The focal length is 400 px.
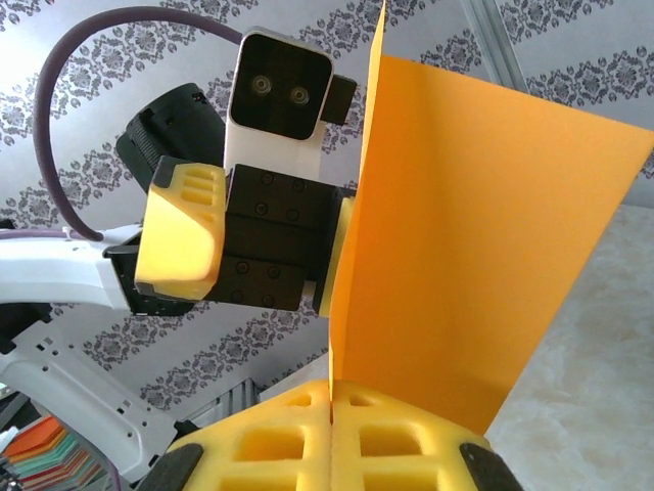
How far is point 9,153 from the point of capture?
0.631 metres

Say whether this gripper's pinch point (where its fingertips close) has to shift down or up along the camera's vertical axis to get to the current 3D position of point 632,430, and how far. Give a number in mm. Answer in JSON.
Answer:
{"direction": "down", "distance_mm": 129}

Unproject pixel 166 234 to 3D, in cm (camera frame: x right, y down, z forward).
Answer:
(-5.1, -0.5, 12.8)

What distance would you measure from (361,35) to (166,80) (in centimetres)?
33.9

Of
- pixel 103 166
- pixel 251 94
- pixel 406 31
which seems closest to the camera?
pixel 251 94

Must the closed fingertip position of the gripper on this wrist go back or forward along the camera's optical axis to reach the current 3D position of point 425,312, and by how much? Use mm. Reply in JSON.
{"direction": "forward", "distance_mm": 18}

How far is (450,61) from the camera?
29.45 inches

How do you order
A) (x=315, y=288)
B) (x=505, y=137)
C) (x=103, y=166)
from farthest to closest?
(x=103, y=166), (x=315, y=288), (x=505, y=137)

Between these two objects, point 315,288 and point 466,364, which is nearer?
point 466,364

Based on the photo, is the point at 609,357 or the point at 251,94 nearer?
the point at 251,94

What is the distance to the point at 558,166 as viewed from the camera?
8.9cm

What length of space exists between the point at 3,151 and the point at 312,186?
2.209 feet

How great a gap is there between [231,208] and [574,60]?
68.8 cm

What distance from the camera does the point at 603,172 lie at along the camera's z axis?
0.085 m

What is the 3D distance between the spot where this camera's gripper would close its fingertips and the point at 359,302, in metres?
0.033

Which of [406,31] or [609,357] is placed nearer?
[609,357]

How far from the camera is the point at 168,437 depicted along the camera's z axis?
0.458 meters

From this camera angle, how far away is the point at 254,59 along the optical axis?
175mm

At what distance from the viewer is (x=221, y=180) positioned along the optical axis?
161 millimetres

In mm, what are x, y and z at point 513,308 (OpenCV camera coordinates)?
(47, 15, 100)

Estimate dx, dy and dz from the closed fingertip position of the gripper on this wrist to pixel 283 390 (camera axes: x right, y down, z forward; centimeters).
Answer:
(-7.8, 21.2, 61.6)

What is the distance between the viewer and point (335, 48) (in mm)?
689

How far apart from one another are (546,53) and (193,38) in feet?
1.934

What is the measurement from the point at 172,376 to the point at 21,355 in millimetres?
408

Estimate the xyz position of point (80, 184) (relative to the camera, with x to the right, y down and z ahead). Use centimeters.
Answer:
(-40.8, -10.8, 65.9)

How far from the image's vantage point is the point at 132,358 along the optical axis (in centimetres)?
75.0

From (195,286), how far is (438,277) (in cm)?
7.5
